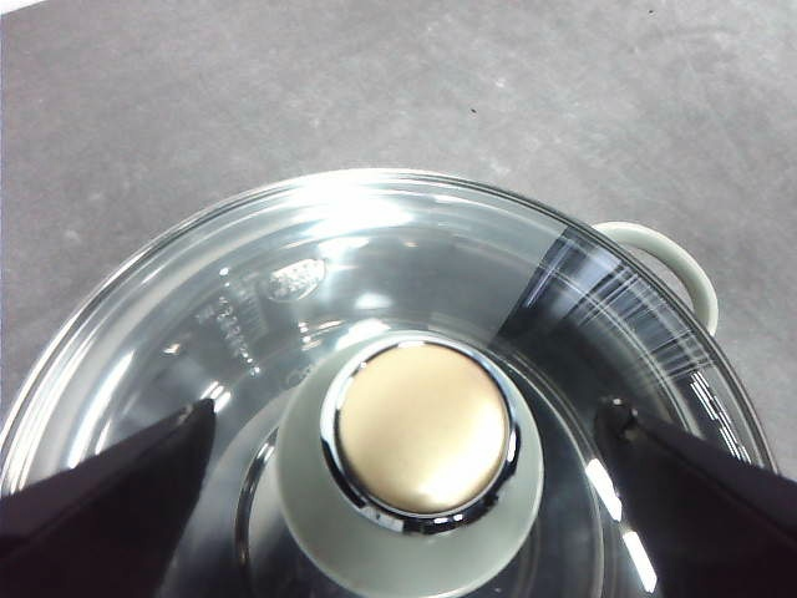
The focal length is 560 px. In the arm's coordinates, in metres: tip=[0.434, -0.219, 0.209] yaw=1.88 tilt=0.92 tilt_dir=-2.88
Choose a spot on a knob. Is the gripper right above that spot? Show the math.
Knob: pixel (422, 466)
Where the gripper would land: (407, 415)
Offset right in the image ~ 0.004 m
Offset up in the image ~ -0.012 m
Image right, in the arm's axes = (cos(yaw), sin(yaw)) = (cos(1.88), sin(1.88)) = (-0.304, 0.953)
Image up, in the arm's axes = (-sin(yaw), cos(yaw)) = (-0.953, -0.304)
Move = offset right * image right + offset up * image up = 0.004 * (-0.304, 0.953) + (-0.012) * (-0.953, -0.304) = (0.010, 0.007) m
New position = tip + move = (0.434, -0.219) + (0.010, 0.007) = (0.444, -0.212) m
Distance to move = sqrt(0.010**2 + 0.007**2) = 0.012 m
Lined up (within 0.02 m)? 0.012 < 0.02, so yes
